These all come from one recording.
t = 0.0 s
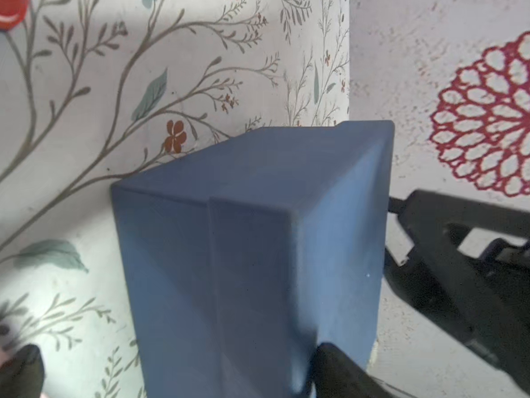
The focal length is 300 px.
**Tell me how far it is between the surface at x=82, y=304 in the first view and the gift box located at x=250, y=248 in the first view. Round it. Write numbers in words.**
Seven centimetres

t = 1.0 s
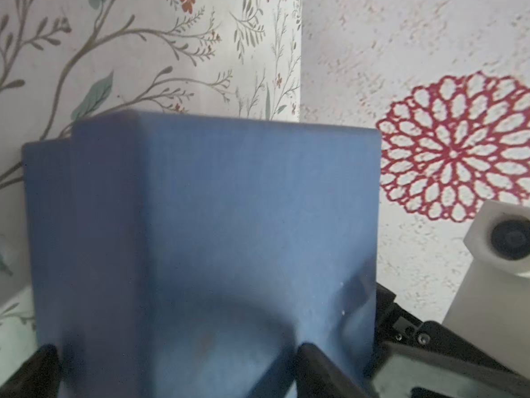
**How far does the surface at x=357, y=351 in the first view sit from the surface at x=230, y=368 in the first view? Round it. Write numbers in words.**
Nine centimetres

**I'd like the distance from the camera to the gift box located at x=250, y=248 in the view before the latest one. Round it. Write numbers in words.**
Eight centimetres

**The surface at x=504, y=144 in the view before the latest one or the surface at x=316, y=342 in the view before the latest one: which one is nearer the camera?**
The surface at x=316, y=342 in the view before the latest one

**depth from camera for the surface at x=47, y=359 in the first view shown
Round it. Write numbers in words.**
Nine centimetres

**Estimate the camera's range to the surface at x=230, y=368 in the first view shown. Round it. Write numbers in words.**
Ten centimetres

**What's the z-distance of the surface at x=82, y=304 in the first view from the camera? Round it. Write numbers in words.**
Ten centimetres

